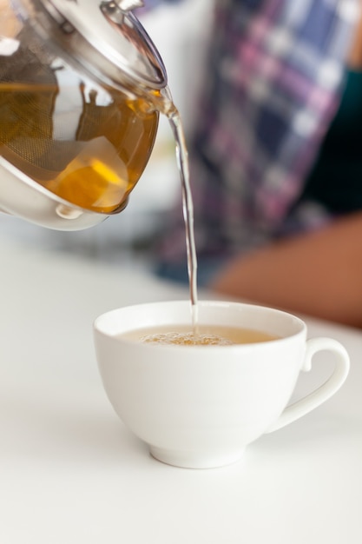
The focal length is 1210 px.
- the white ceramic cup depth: 527 millimeters
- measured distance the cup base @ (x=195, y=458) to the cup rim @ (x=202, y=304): 92 millimeters
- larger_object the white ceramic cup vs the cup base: The white ceramic cup
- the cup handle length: 53 millimeters
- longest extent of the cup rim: 102 millimeters
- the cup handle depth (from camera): 573 millimeters
